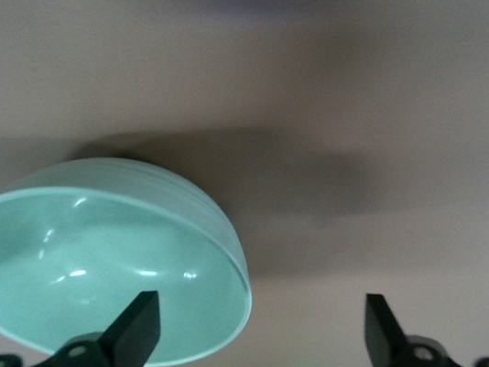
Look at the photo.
How far is the green bowl at (92, 232) in front of your fingers, counting only the gripper's forward direction?
1. 0.5 inches 2. 3.9 inches 3. 1.0 inches 4. 2.0 inches
Answer:
4. 2.0 inches
Which direction along the image's vertical axis must the gripper shift to point at the green bowl at (92, 232)?
1. up 2. down
Answer:
1. up
Does the green bowl at (92, 232) lie on the left-hand or right-hand side of the gripper?
1. right 2. left
Answer:
2. left
